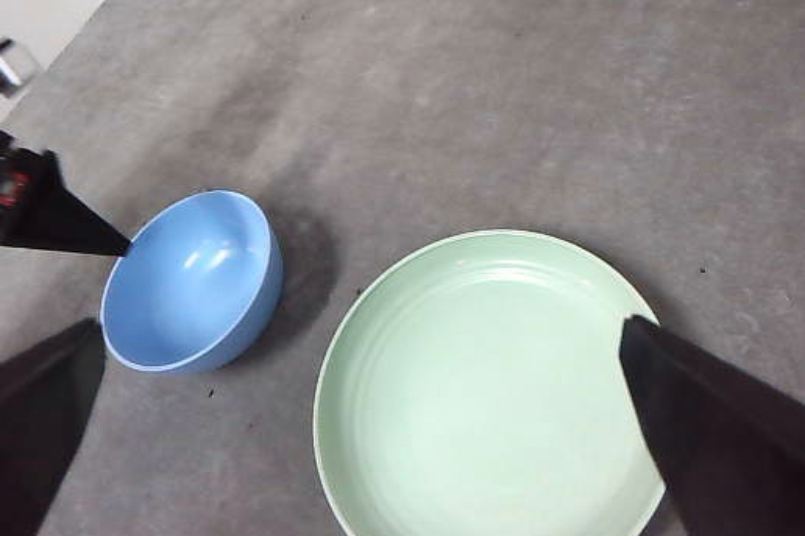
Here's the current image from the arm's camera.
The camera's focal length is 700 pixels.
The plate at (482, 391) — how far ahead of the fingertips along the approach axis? Around 22 centimeters forward.
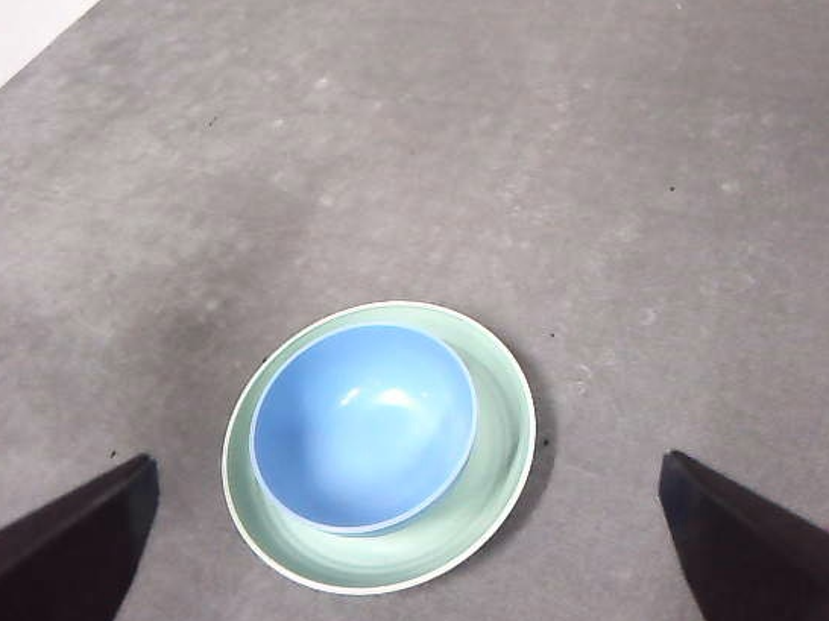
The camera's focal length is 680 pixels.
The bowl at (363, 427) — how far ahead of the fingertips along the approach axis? Around 29 centimeters forward.
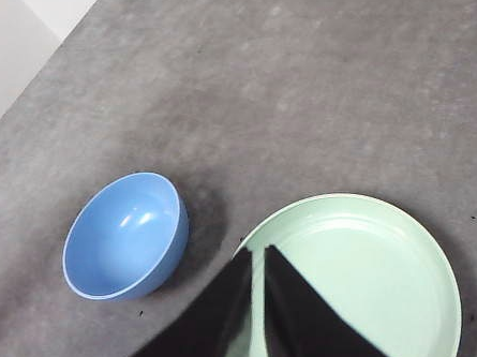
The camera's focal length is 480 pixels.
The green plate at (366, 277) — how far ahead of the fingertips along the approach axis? Around 23 centimeters forward.
